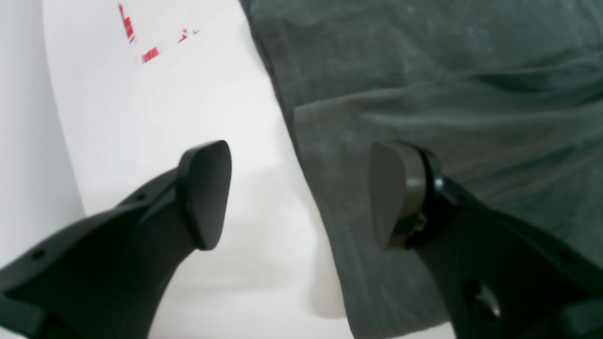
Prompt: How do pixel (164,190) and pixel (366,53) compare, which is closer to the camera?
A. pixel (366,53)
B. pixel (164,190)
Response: B

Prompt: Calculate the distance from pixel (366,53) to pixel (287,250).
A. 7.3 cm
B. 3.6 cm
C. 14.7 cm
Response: C

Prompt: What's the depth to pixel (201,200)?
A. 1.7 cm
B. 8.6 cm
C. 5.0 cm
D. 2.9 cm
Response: B

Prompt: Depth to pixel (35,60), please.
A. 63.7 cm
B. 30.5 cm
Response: B

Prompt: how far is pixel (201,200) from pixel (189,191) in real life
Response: 0.8 cm.

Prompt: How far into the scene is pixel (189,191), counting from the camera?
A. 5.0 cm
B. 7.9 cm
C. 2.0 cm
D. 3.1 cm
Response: B

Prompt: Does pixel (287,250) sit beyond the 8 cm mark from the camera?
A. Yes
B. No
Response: A

